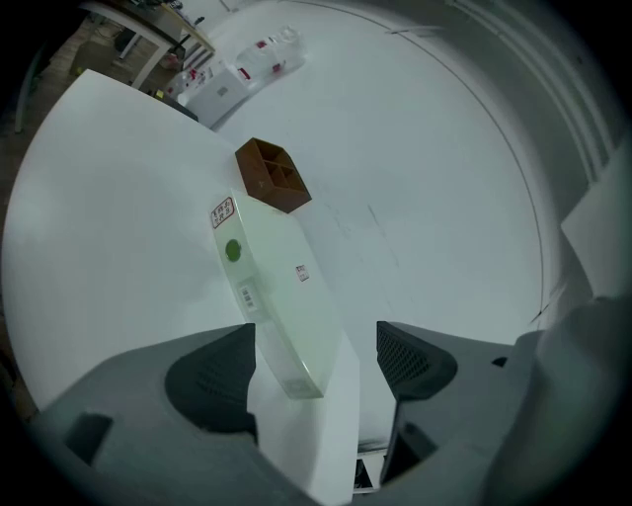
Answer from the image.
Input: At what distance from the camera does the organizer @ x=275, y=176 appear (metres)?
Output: That's 0.349 metres.
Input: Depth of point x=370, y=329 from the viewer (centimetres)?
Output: Looks like 66.3 centimetres.
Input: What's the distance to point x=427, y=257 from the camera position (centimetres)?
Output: Its depth is about 56.9 centimetres.
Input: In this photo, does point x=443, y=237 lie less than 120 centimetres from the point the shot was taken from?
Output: yes
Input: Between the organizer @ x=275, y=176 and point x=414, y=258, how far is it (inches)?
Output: I'd say 24.5 inches.
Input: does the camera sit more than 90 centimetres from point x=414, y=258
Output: no
